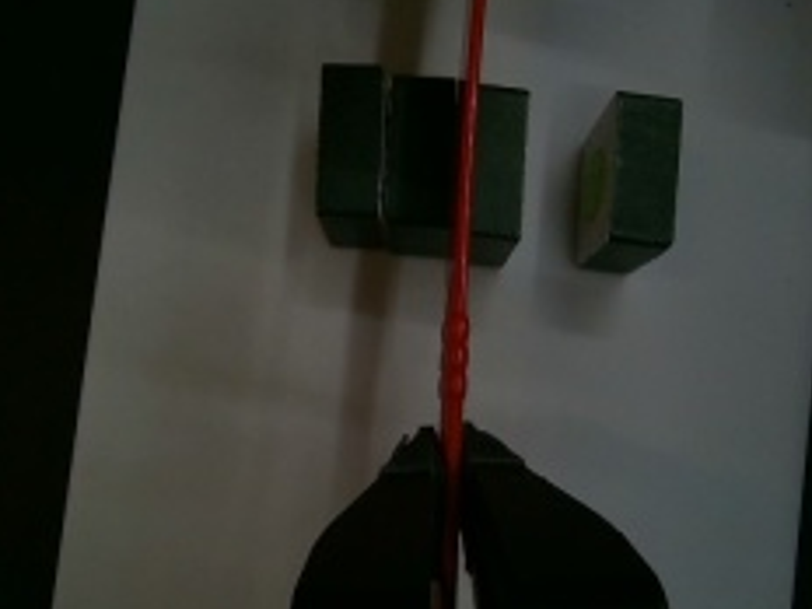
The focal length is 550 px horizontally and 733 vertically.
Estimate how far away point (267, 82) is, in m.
0.220
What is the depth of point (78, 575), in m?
0.209
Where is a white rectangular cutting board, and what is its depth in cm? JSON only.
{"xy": [246, 376], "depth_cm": 21.4}
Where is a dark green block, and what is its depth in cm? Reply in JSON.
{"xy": [631, 162], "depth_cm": 18.2}
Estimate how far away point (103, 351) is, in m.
0.213
